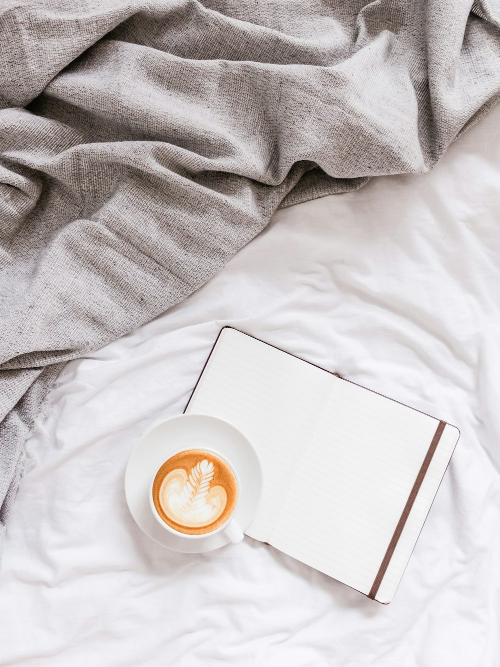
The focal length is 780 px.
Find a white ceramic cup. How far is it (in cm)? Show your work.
Position in the image: (224, 528)
Endpoints: (158, 466), (241, 541)
Span in the image = √((241 - 158)² + (541 - 466)²) = 112 px
True span ≈ 11.6 cm
Distance = focal length · true span / span in the image = 780 · 11.6 / 112 = 80.8 cm
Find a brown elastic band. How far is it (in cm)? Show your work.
Position in the image: (407, 510)
Endpoints: (372, 599), (443, 422)
Span in the image = √((443 - 372)² + (599 - 422)²) = 191 px
True span ≈ 20.5 cm
Distance = focal length · true span / span in the image = 780 · 20.5 / 191 = 83.7 cm
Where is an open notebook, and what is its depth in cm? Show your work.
Position in the image: (329, 461)
Endpoints: (217, 341), (411, 553)
Span in the image = √((411 - 217)² + (553 - 341)²) = 287 px
True span ≈ 31.4 cm
Distance = focal length · true span / span in the image = 780 · 31.4 / 287 = 85.3 cm
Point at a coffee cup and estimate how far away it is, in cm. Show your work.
Position in the image: (196, 495)
Endpoints: (166, 460), (237, 542)
Span in the image = √((237 - 166)² + (542 - 460)²) = 108 px
True span ≈ 11.4 cm
Distance = focal length · true span / span in the image = 780 · 11.4 / 108 = 82.3 cm
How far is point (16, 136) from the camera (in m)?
0.838
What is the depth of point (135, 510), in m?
0.824
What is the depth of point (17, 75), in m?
0.831
